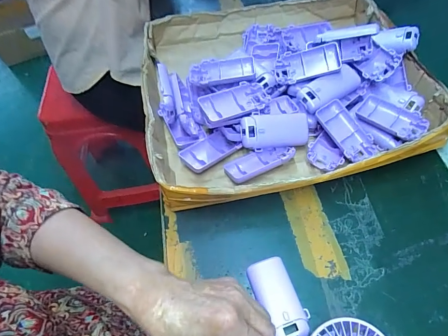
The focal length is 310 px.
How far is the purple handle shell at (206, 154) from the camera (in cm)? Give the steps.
Opposite edges: (191, 170), (239, 141)
True size ≈ 7.7 cm
Apparent size = sqrt((239 - 191)^2 + (170 - 141)^2) = 56 px
Distance from the camera = focal length * true size / apparent size = 310 * 7.7 / 56 = 42.6 cm
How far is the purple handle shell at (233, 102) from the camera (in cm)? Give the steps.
Opposite edges: (201, 115), (266, 93)
True size ≈ 9.0 cm
Apparent size = sqrt((266 - 201)^2 + (115 - 93)^2) = 69 px
Distance from the camera = focal length * true size / apparent size = 310 * 9.0 / 69 = 40.4 cm
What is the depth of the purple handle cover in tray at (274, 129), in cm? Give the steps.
Opposite edges: (240, 133), (308, 128)
True size ≈ 9.2 cm
Apparent size = sqrt((308 - 240)^2 + (133 - 128)^2) = 68 px
Distance from the camera = focal length * true size / apparent size = 310 * 9.2 / 68 = 41.9 cm
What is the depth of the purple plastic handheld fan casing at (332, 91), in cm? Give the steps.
Opposite edges: (301, 102), (357, 72)
True size ≈ 8.9 cm
Apparent size = sqrt((357 - 301)^2 + (102 - 72)^2) = 64 px
Distance from the camera = focal length * true size / apparent size = 310 * 8.9 / 64 = 43.1 cm
